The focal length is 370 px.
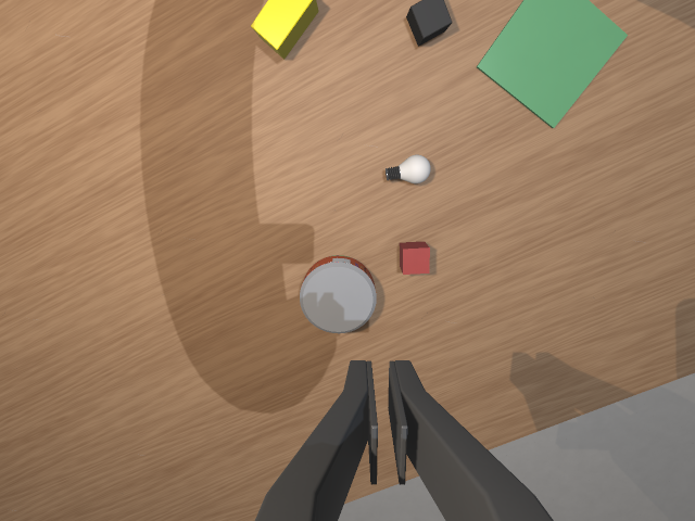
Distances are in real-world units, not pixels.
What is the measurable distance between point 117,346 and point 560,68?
0.59m

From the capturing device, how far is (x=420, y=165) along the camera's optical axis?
37.1 centimetres

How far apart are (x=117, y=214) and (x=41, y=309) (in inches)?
6.40

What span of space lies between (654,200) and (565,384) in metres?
0.24

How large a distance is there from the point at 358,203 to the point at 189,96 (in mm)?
206

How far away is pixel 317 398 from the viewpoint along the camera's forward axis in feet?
1.59

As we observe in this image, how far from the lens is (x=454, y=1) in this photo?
355 millimetres

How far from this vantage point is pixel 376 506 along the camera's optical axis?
5.782ft

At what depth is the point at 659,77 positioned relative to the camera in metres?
0.37

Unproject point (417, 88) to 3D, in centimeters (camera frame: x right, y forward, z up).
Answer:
(7.1, 37.7, 17.5)

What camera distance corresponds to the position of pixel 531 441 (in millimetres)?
1649

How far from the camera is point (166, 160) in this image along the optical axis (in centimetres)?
39.9

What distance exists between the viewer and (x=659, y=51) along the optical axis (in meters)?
0.37

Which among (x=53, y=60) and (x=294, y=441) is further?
(x=294, y=441)

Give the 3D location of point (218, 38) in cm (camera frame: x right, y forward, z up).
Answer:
(-12.7, 36.6, 21.9)

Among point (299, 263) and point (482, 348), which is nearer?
point (299, 263)

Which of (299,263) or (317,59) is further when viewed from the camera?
(299,263)
